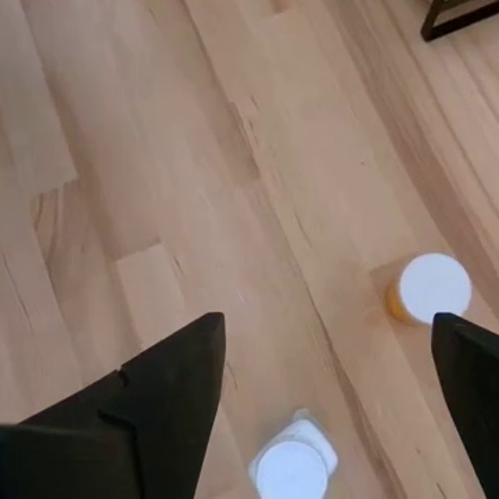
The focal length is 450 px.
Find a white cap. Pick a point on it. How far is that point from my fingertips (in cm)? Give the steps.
Where the fingertips would meet: pixel (335, 327), depth ≈ 10.9 cm
White cap: pixel (435, 282), depth ≈ 28.4 cm
Ahead = object depth - fingertip depth = 28.4 - 10.9 = 17.5 cm
Right of the fingertips ≈ 8.0 cm
Down from the fingertips ≈ 0.1 cm
Straight-line distance = √(ahead² + right² + down²) = √(17.5² + 8.0² + 0.1²) = 19.2 cm
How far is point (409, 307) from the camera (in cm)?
28.1
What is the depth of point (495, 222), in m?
0.359
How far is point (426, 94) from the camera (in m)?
0.383
